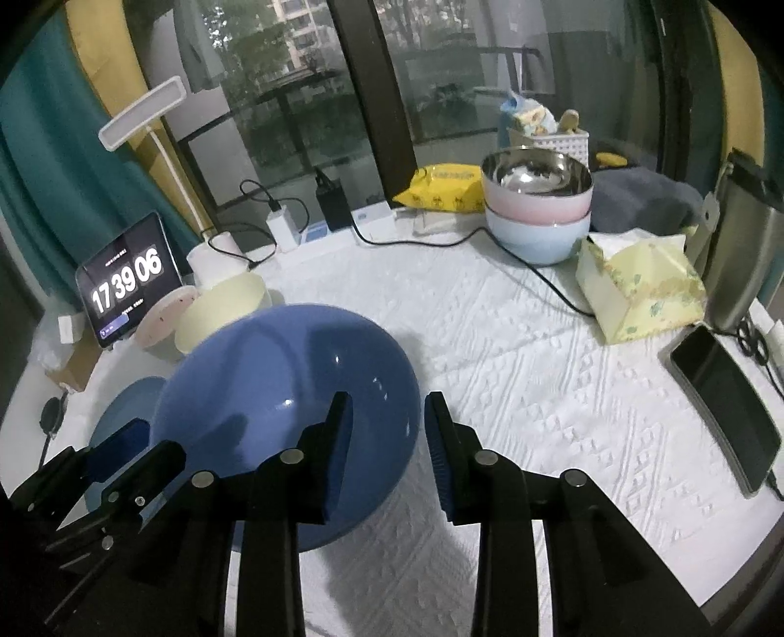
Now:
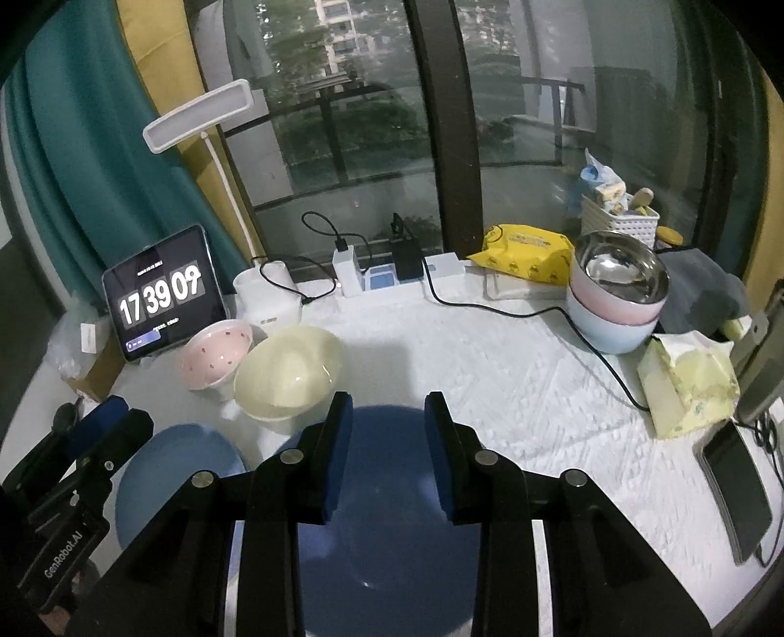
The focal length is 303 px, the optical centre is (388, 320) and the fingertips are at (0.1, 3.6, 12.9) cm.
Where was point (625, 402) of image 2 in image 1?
[565, 310]
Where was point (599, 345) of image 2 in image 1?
[528, 257]
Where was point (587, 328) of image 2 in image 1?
[511, 239]
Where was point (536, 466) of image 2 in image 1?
[459, 380]
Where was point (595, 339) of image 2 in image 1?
[521, 250]
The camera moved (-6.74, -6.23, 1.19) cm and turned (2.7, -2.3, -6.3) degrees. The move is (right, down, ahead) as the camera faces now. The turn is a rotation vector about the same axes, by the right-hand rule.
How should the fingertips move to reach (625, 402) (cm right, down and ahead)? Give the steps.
Same point in image 1: (565, 310)
Lens distortion: too large to triangulate
Depth ≈ 23.0 cm
Right of the camera ≈ 24.2 cm
Down from the camera ≈ 8.4 cm
From the fingertips = (right, down, depth) - fingertips = (24.2, 8.4, 23.0) - (0.1, 3.6, 12.9) = (24.1, 4.8, 10.1) cm
Is that point where the fingertips would close? no
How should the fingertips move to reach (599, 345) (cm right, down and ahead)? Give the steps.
Same point in image 1: (528, 257)
Lens distortion: too large to triangulate
Depth ≈ 25.9 cm
Right of the camera ≈ 22.0 cm
Down from the camera ≈ 2.7 cm
From the fingertips = (right, down, depth) - fingertips = (22.0, 2.7, 25.9) - (0.1, 3.6, 12.9) = (21.9, -0.9, 13.0) cm
Is that point where the fingertips would close? no
